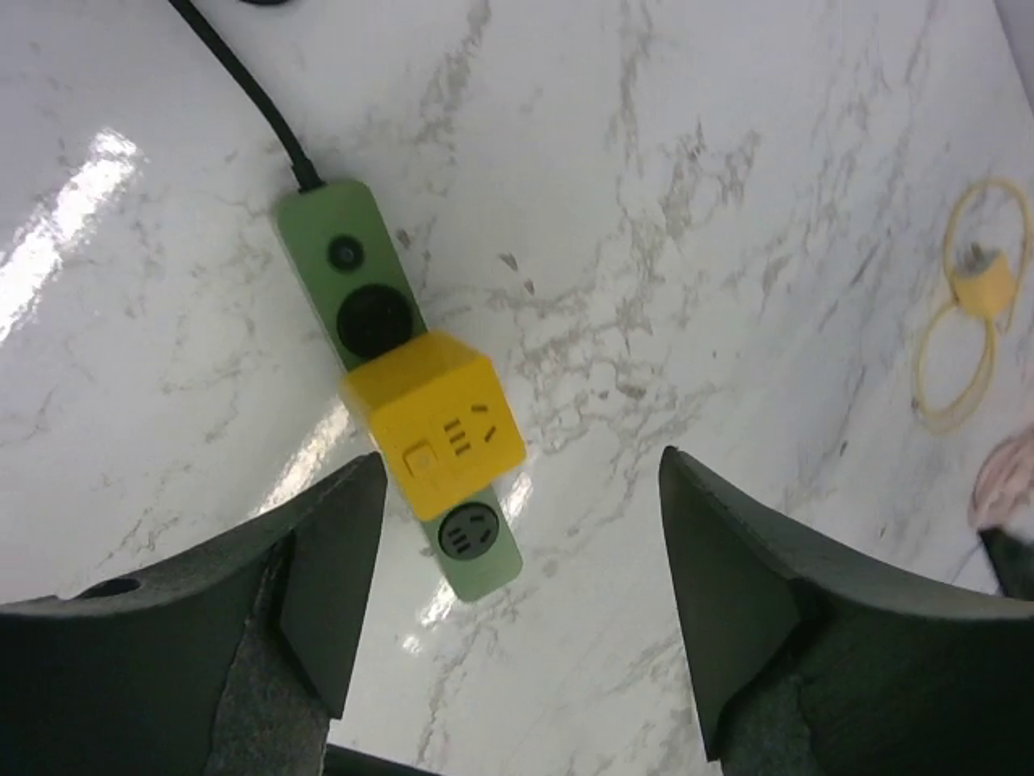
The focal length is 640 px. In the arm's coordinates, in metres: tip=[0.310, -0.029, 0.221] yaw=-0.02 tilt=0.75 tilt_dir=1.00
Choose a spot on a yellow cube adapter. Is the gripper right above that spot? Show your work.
Yellow cube adapter: pixel (428, 400)
Going straight down, the gripper lands at: (358, 342)
Error right in the picture: about 0.016 m
Error up in the picture: about -0.016 m
Picture right, in the arm's axes = (cos(yaw), sin(yaw)) = (cos(-0.02), sin(-0.02)) = (1.000, -0.020)
Picture up, in the arm's axes = (-sin(yaw), cos(yaw)) = (0.020, 1.000)
Move = error right * picture right + error up * picture up = 0.016 * (1.000, -0.020) + (-0.016) * (0.020, 1.000) = (0.016, -0.016) m
Goal = tip + move = (0.310, -0.029) + (0.016, -0.016) = (0.326, -0.045) m
Length of the move = sqrt(0.016^2 + (-0.016)^2) = 0.023 m
Lined up (within 0.02 m)? 0.023 >= 0.02, so no
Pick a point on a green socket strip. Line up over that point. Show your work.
Green socket strip: pixel (332, 230)
Going straight down, the gripper lands at: (358, 342)
Error right in the picture: about -0.008 m
Error up in the picture: about 0.052 m
Picture right, in the arm's axes = (cos(yaw), sin(yaw)) = (cos(-0.02), sin(-0.02)) = (1.000, -0.020)
Picture up, in the arm's axes = (-sin(yaw), cos(yaw)) = (0.020, 1.000)
Move = error right * picture right + error up * picture up = -0.008 * (1.000, -0.020) + 0.052 * (0.020, 1.000) = (-0.007, 0.052) m
Goal = tip + move = (0.310, -0.029) + (-0.007, 0.052) = (0.303, 0.023) m
Length of the move = sqrt((-0.007)^2 + 0.052^2) = 0.052 m
Lined up before moving (within 0.02 m)? 0.052 >= 0.02, so no
